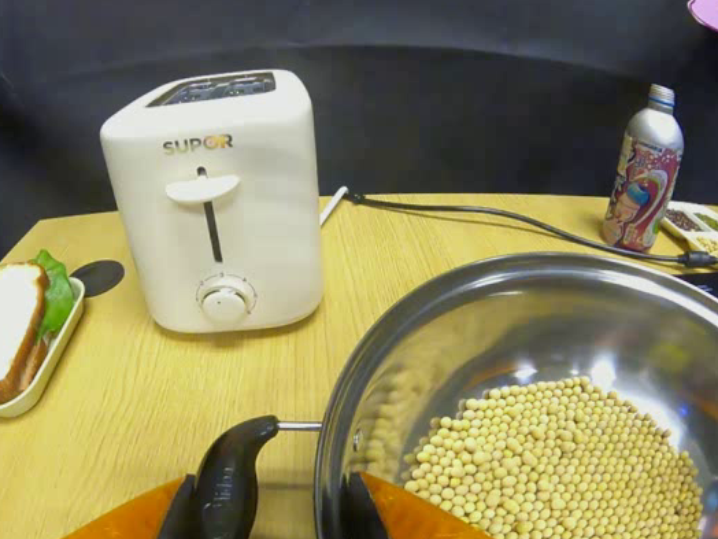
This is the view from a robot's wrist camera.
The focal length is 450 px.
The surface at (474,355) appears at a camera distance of 0.216 m.
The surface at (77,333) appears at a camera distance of 0.251 m.
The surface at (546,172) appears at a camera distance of 0.606 m.
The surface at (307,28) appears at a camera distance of 0.439 m.
